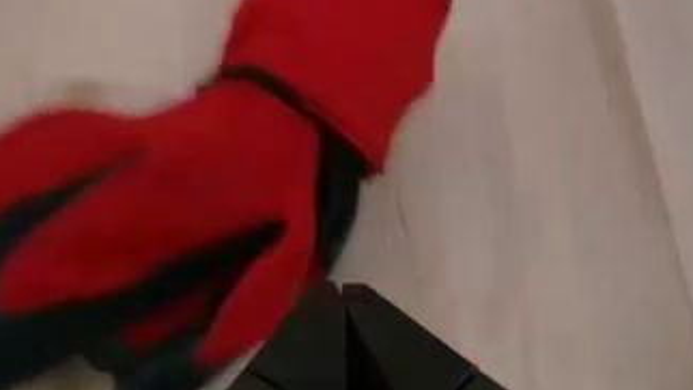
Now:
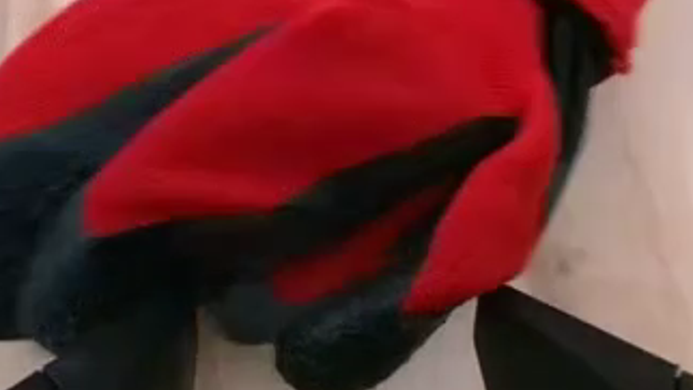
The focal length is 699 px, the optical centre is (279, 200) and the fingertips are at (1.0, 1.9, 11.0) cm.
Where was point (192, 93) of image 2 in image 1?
[63, 210]
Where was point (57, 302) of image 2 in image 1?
out of view
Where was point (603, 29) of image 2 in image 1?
[359, 151]
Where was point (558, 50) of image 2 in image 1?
[332, 162]
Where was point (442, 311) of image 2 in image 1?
[224, 360]
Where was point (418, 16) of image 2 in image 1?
[222, 149]
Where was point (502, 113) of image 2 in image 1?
[276, 218]
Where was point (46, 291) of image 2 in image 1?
out of view
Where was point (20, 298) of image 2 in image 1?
out of view
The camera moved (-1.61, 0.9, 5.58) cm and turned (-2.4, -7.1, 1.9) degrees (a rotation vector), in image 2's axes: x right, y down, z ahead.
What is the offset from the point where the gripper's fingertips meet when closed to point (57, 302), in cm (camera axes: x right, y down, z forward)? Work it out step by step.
Same point in image 1: out of view, so can't triangulate
Depth ≈ 9.6 cm
Right of the camera = (x - centre x) · depth / focal length = (57 - 279) · 9.6 / 699 = -3.0 cm
Down from the camera = (y - centre y) · depth / focal length = (302 - 200) · 9.6 / 699 = 1.4 cm
Offset = (right, down, depth) - fingertips = (-3.0, 1.4, 9.6) - (1.0, 1.9, 11.0) = (-4.0, -0.5, -1.4) cm
Is that point where the fingertips would close? maybe
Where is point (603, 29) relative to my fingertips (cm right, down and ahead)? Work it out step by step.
Same point in image 1: (359, 151)
Lens distortion: small
Corrected for the turn = (359, 151) rotated by (2.4, 7.1, -1.9) degrees = (447, 116)
Parallax in x = 447 - 603 = -156 px
Pixels from centre = 447 - 279 = 168 px
Depth = (focal length · move right - pixels from centre · move ahead) / parallax = (699 · (-1.61) - 168 · 5.58) / (-156) = (-1125.39 - 937.44) / (-156) = -2062.83 / (-156) = 13.2 cm
Right of the camera = (x - centre x) · depth / focal length = (603 - 279) · 13.2 / 699 = 6.1 cm
Down from the camera = (y - centre y) · depth / focal length = (29 - 200) · 13.2 / 699 = -3.2 cm
Offset = (right, down, depth) - fingertips = (6.1, -3.2, 13.2) - (1.0, 1.9, 11.0) = (5.1, -5.1, 2.2) cm
Is that point where the fingertips would close? no
